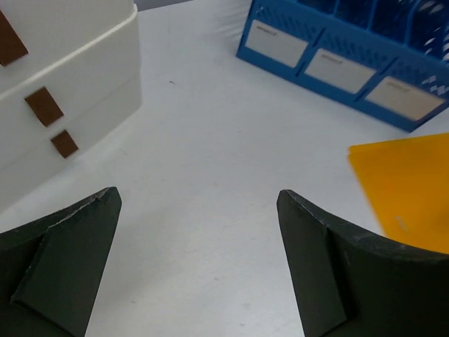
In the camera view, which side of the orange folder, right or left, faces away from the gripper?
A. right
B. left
A
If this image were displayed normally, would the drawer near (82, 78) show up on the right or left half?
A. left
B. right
A
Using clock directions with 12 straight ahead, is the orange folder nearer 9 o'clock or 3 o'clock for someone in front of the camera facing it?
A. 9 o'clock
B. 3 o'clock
A
